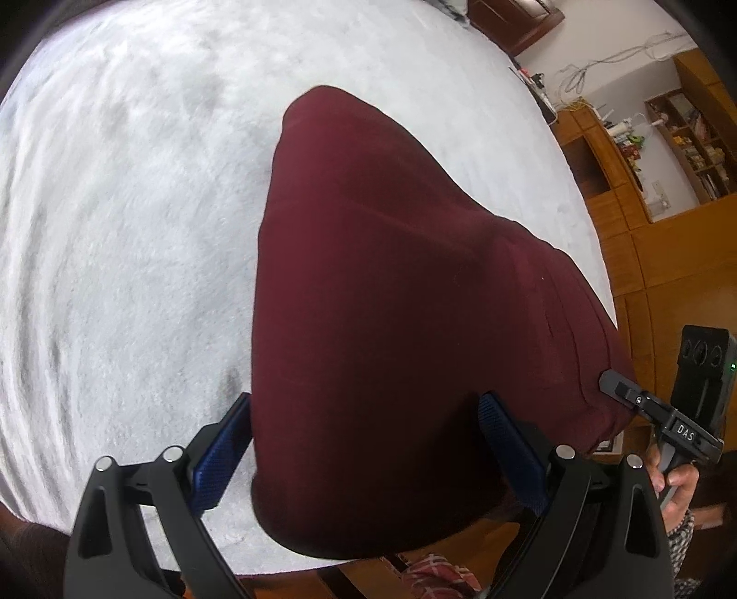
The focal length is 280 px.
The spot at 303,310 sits 0.099 m from the camera.
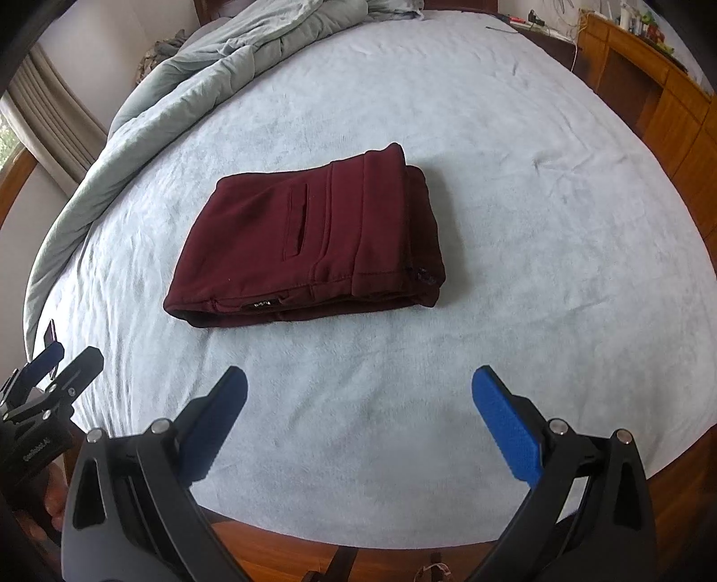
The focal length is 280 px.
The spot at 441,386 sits 0.232 m from the camera.
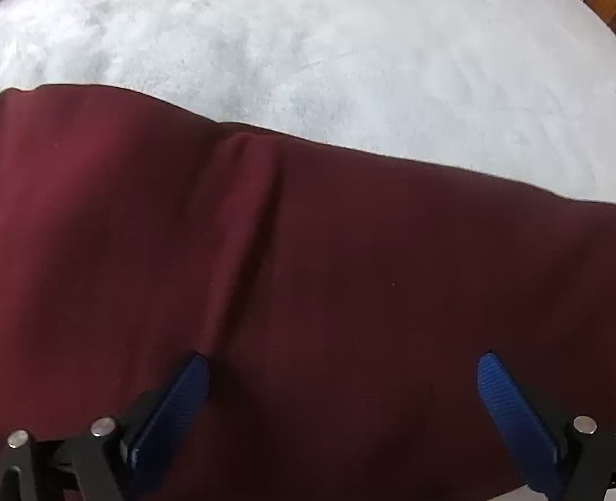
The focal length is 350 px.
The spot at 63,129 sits 0.145 m from the camera.
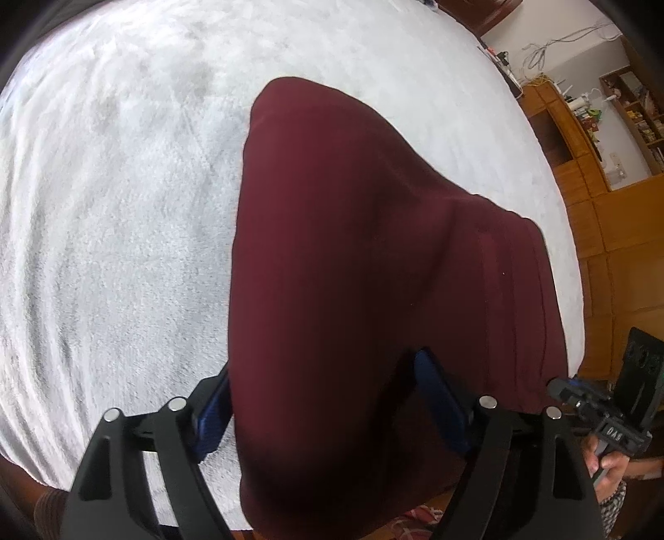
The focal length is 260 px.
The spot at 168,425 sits 0.058 m from the camera.
